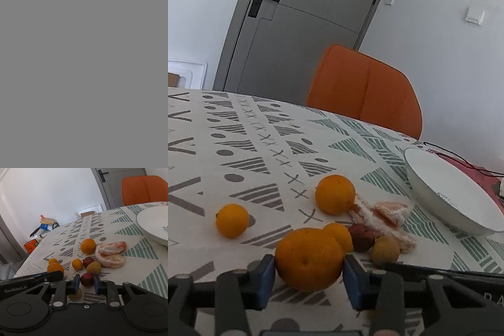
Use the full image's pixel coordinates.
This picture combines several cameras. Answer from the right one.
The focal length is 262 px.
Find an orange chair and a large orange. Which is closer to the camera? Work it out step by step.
Orange chair: pixel (366, 93), depth ≈ 82.9 cm
Large orange: pixel (308, 257), depth ≈ 13.7 cm
Depths: 13.7 < 82.9
Closer: large orange
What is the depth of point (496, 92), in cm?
80.0
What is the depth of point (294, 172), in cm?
27.6
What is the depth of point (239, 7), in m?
1.170
